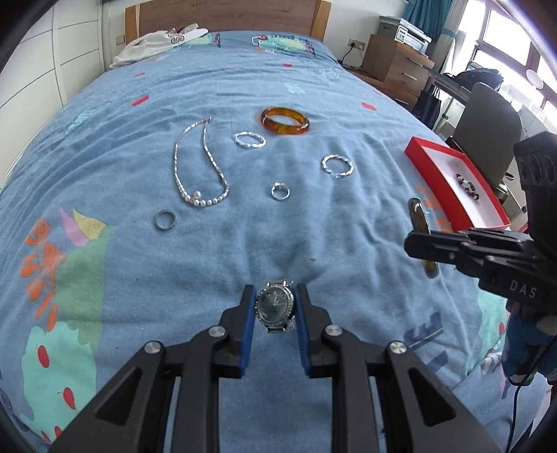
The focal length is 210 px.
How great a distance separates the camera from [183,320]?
0.468 feet

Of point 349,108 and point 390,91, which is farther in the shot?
point 390,91

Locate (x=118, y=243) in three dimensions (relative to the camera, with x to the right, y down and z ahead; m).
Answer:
(-0.146, 0.008, 0.160)

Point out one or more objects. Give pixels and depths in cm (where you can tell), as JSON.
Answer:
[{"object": "silver necklace", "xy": [200, 164]}, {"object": "bedspread", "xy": [104, 157], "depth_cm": 20.8}, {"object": "red box", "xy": [456, 181], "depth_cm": 31.8}, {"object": "grey ring", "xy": [164, 220]}, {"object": "silver wristwatch", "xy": [275, 305], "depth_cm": 11.3}, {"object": "small ring", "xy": [280, 192]}]

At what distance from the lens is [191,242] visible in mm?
175

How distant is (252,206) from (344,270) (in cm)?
10.4

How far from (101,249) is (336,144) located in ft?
1.02

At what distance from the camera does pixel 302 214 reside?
8.00 inches

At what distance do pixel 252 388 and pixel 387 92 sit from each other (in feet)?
6.53

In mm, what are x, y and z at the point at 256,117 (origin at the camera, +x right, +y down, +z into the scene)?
(-29, -179, 292)

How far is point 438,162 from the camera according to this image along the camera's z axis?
13.42 inches

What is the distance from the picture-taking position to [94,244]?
0.15 metres

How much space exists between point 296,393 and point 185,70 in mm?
765

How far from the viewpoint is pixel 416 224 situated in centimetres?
14.1

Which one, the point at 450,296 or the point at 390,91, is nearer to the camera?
the point at 450,296

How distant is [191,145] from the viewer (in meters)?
0.24

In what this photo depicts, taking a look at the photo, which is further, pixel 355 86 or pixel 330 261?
pixel 355 86

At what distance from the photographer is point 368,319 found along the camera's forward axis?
0.512 feet
